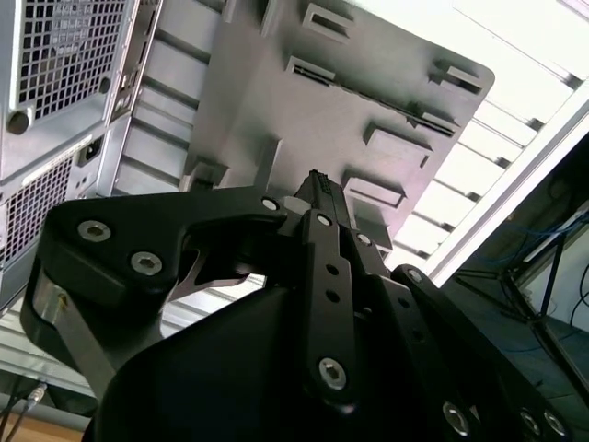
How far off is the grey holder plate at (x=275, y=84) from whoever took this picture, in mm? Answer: 295 mm.
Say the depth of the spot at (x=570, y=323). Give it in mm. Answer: 1390 mm.
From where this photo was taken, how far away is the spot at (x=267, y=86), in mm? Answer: 296 mm.
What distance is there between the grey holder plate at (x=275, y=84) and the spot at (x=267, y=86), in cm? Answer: 0.7 cm.
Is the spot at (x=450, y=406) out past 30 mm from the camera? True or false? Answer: True.
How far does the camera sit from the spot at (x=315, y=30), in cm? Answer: 25.2 cm.
